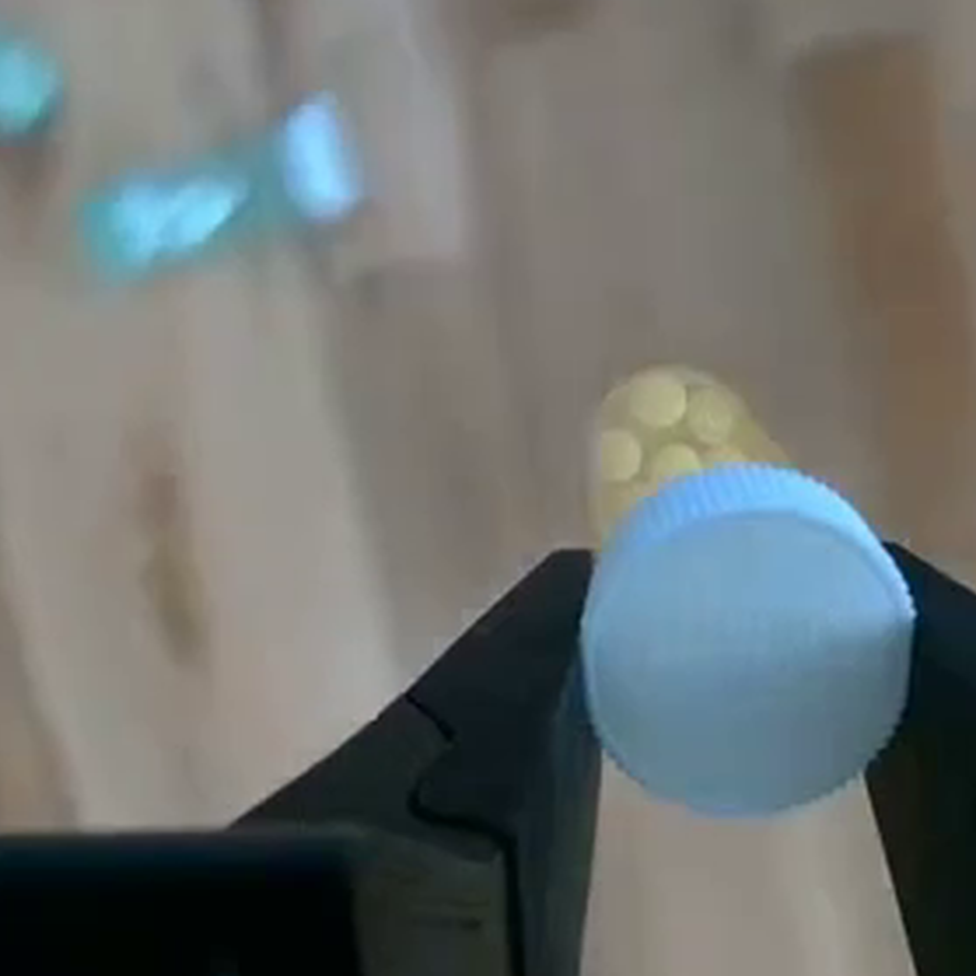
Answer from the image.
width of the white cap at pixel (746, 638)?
2.5 cm

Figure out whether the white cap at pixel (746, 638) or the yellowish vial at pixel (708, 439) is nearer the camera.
It looks like the white cap is nearer.

